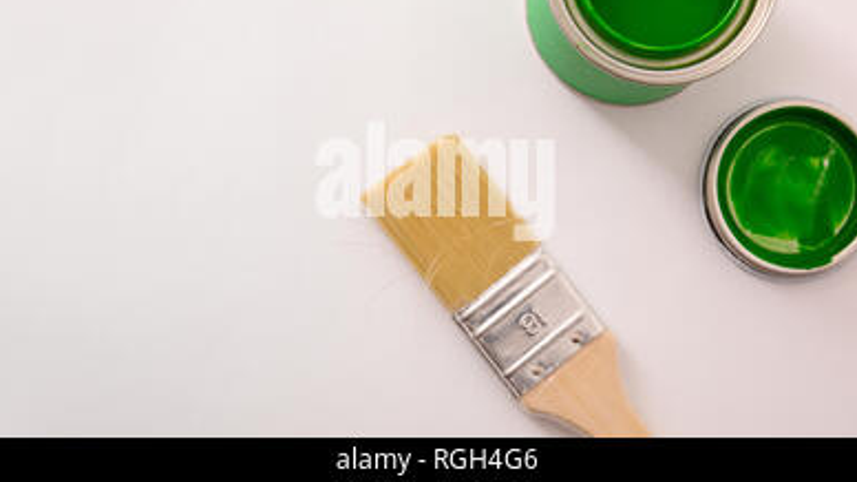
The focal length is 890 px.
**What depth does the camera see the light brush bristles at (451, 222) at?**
419 mm

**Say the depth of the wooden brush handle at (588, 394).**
424 mm

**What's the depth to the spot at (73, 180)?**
441 mm

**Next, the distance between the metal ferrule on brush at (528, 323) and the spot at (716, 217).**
102 mm

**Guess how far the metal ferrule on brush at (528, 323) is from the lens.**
420 mm

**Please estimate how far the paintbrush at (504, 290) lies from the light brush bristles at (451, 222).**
41 mm

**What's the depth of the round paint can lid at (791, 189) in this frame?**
426 mm

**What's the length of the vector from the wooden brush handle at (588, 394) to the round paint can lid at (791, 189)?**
137 mm

